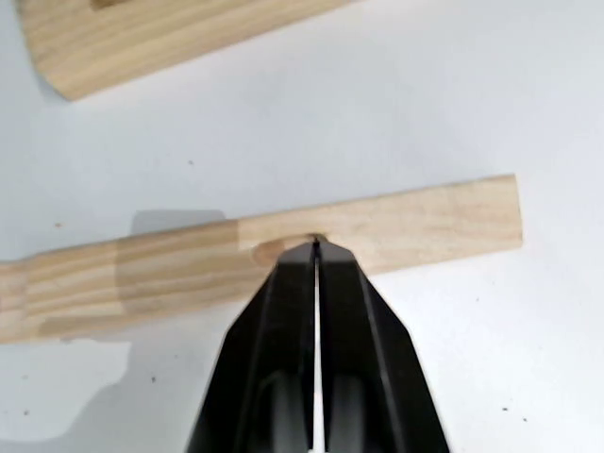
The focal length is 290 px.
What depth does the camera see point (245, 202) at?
Looks like 138 mm.
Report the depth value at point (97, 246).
Somewhere near 128 mm.
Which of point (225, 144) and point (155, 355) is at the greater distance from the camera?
Point (225, 144) sits farther back.
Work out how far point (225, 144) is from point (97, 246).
My estimate is 75 mm.
